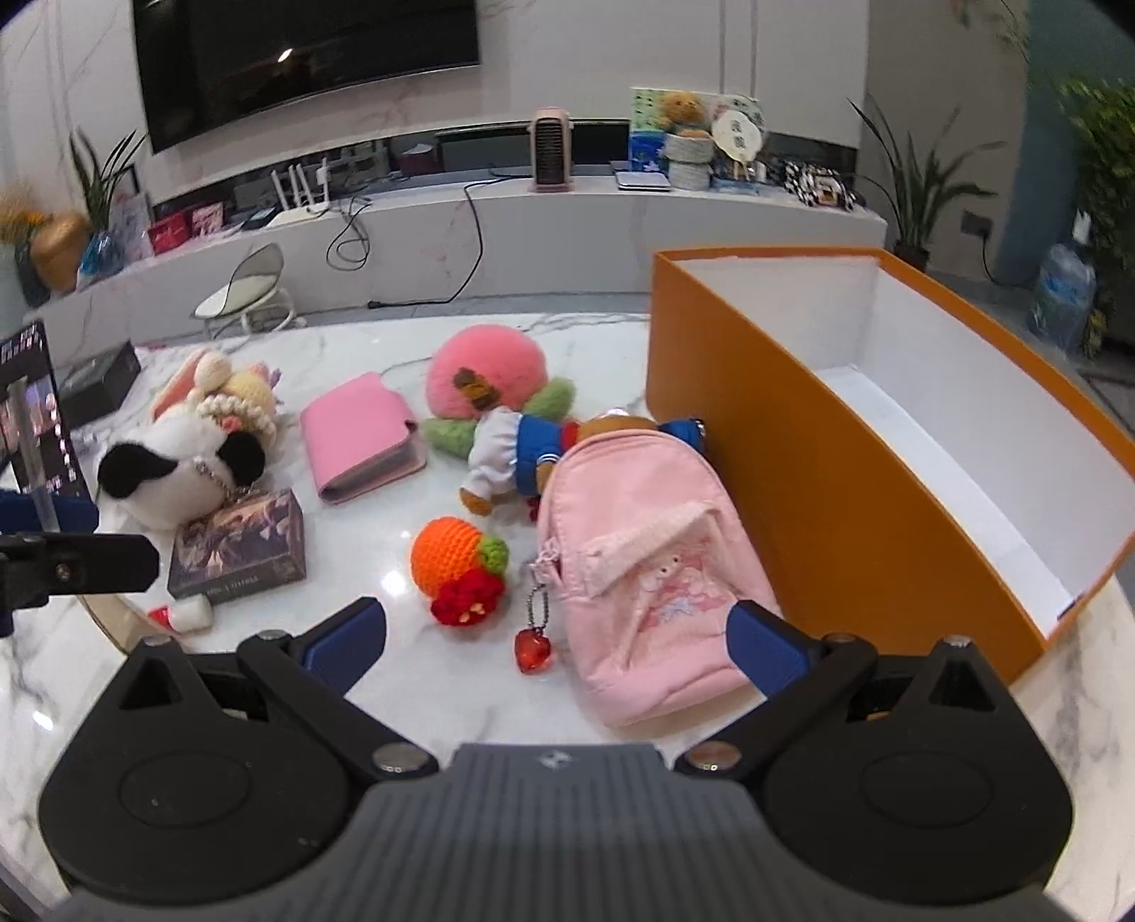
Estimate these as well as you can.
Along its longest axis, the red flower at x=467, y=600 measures 37 millimetres.
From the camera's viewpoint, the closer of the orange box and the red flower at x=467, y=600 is the red flower.
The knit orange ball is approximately 39 millimetres in width.
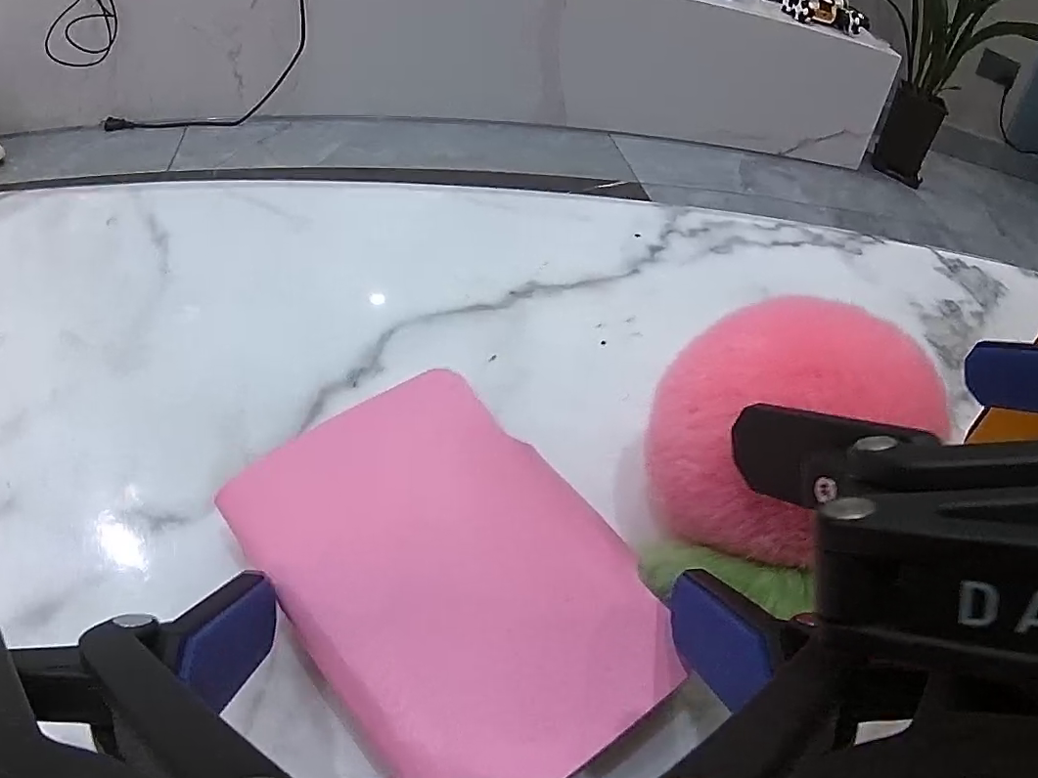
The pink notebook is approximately 70 millimetres in width.
